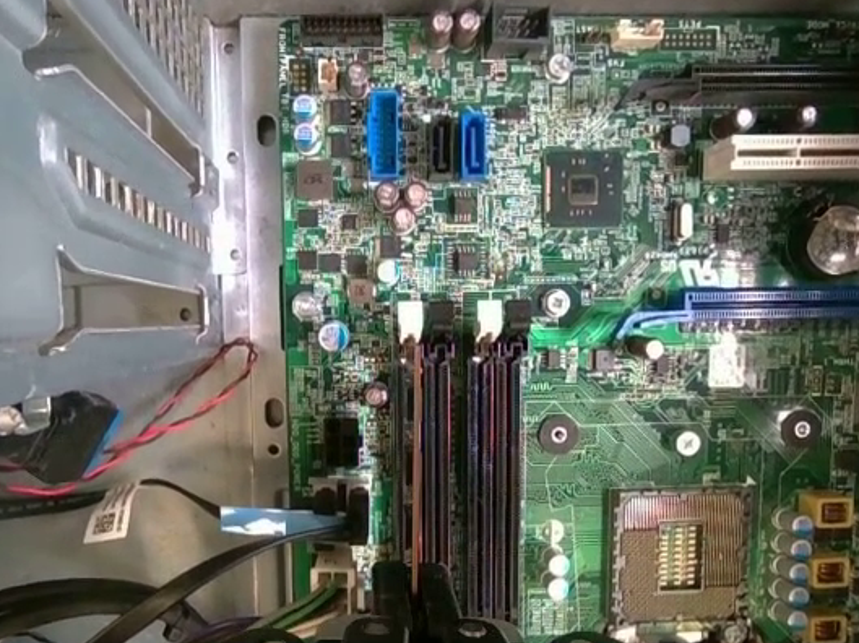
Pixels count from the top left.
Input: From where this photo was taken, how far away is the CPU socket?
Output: I'd say 195 mm.
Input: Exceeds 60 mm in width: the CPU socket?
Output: no
